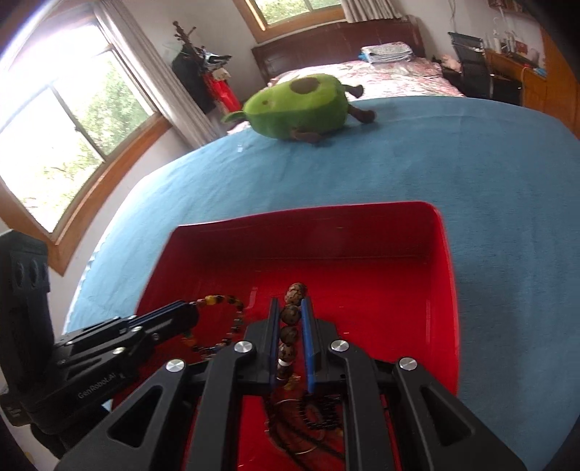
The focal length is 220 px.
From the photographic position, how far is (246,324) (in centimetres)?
20.0

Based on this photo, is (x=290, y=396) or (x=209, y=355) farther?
(x=209, y=355)

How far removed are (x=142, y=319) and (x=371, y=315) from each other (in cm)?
17.0

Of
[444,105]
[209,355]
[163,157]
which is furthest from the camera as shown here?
[163,157]

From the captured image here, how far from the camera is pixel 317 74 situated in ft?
0.969

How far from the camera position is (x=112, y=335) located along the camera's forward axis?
112mm

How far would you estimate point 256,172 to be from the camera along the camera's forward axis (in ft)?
1.137

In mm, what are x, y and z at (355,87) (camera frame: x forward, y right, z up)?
(323, 123, 296)

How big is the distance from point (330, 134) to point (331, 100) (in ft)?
0.201

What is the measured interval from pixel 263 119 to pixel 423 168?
10.30 inches

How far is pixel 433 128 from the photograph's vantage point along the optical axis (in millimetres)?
253

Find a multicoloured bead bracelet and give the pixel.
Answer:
[228,299]

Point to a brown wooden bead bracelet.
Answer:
(292, 315)

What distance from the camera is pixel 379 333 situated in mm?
153

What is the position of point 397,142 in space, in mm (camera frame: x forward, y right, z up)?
(261, 151, 145)

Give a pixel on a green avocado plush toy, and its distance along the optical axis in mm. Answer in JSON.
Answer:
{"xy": [301, 105], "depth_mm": 294}

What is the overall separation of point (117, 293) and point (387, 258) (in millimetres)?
453

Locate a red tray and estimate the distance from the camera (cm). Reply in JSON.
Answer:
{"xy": [446, 272], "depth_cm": 10.3}

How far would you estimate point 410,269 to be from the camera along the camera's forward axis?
16.9 cm

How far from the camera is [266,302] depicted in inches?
8.16

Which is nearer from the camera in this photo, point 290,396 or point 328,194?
point 290,396
